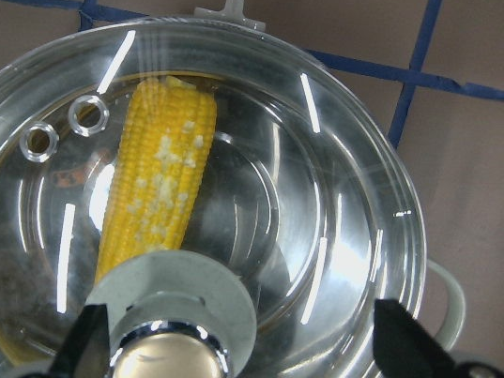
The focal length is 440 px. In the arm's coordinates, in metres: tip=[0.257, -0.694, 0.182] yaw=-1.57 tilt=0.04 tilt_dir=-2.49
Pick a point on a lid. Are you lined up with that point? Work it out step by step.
Lid: at (307, 209)
Spot straight below the gripper: (234, 293)
Gap right in the image ≈ 0.057 m
Gap up in the image ≈ 0.002 m
Image right, in the arm's axes = (cos(yaw), sin(yaw)) = (cos(-1.57), sin(-1.57)) = (0.001, -1.000)
Image up, in the arm's axes = (-sin(yaw), cos(yaw)) = (1.000, 0.001)
Move = gap right × image right + gap up × image up = 0.057 × (0.001, -1.000) + 0.002 × (1.000, 0.001) = (0.002, -0.057) m
Goal = tip + move = (0.257, -0.694) + (0.002, -0.057) = (0.259, -0.751) m
Length of the move = √(0.002² + (-0.057)²) = 0.057 m
Lined up (within 0.02 m)? 0.057 ≥ 0.02, so no
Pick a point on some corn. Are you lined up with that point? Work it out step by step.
Corn: at (171, 115)
Spot straight below the gripper: (234, 293)
Gap right in the image ≈ -0.027 m
Gap up in the image ≈ 0.067 m
Image right, in the arm's axes = (cos(yaw), sin(yaw)) = (cos(-1.57), sin(-1.57)) = (0.001, -1.000)
Image up, in the arm's axes = (-sin(yaw), cos(yaw)) = (1.000, 0.001)
Move = gap right × image right + gap up × image up = -0.027 × (0.001, -1.000) + 0.067 × (1.000, 0.001) = (0.067, 0.027) m
Goal = tip + move = (0.257, -0.694) + (0.067, 0.027) = (0.324, -0.667) m
Length of the move = √(0.067² + 0.027²) = 0.072 m
Lined up (within 0.02 m)? 0.072 ≥ 0.02, so no
